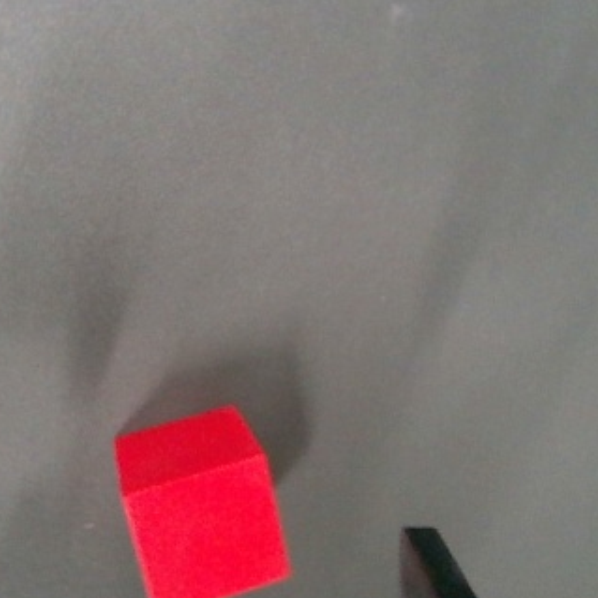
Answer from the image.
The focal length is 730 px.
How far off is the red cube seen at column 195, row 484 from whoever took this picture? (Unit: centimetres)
Estimated at 16.9cm.

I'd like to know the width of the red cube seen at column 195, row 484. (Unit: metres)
Around 0.035m, I'd say.

